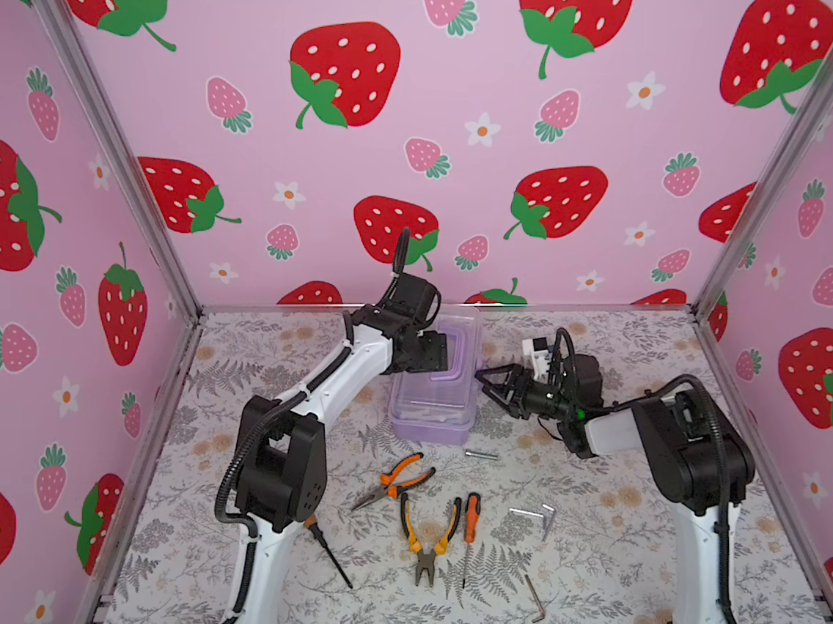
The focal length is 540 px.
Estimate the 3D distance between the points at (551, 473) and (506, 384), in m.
0.19
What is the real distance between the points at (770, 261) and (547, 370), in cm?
50.1
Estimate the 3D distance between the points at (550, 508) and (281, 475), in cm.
52.8
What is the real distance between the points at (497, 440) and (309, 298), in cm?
56.1
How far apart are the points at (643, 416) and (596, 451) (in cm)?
18.9
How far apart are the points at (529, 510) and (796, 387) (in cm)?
53.5
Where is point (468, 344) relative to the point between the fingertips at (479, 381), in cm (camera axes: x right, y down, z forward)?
-2.1, -6.9, -0.6
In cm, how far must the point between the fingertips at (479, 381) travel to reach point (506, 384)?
8.3
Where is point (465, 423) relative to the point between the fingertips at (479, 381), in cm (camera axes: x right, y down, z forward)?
-3.2, 7.4, -5.5
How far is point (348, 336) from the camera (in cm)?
67.8
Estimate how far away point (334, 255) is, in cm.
116.9
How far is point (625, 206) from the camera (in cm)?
108.0
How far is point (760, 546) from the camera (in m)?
0.89
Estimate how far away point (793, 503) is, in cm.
99.0
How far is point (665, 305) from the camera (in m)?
1.28
